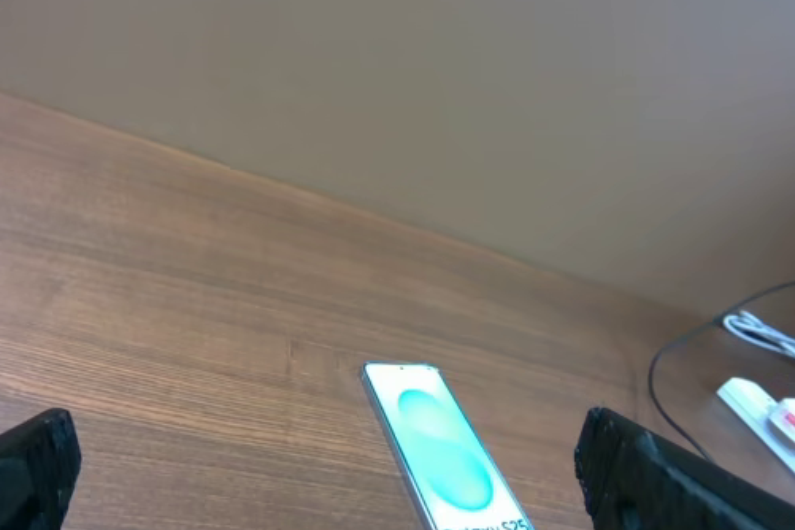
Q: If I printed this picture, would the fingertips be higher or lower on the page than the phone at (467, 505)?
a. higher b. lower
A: a
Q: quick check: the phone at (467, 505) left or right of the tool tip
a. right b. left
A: a
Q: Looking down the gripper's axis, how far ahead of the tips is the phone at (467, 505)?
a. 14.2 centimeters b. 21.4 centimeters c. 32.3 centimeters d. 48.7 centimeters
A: a
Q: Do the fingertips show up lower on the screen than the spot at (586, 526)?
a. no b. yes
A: a
